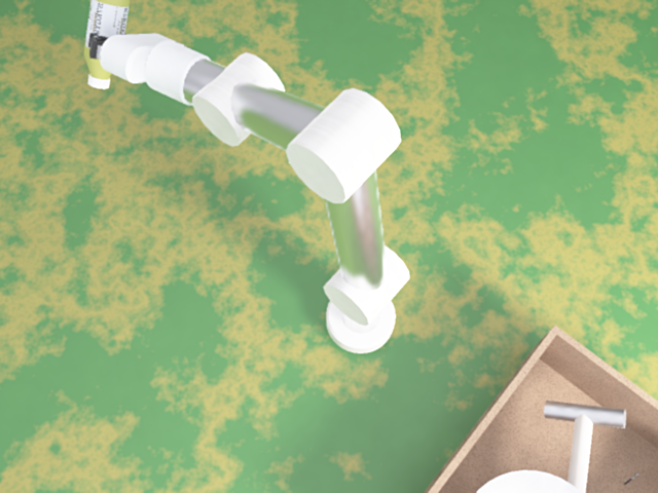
Q: What distance is there between the bottle seen at [106, 26] and the hammer seen at [583, 432]? Round it. Tell me briefly.
A: About 89 centimetres, straight-line.
Q: Estimate depth: the hammer seen at [583, 432]. Round it. Tell me briefly.
A: 106 centimetres, roughly.
Q: What is the Euclidean distance between the point at [596, 379] and the point at [333, 396]? Round it. Tell me briefly.
A: Somewhere around 40 centimetres.
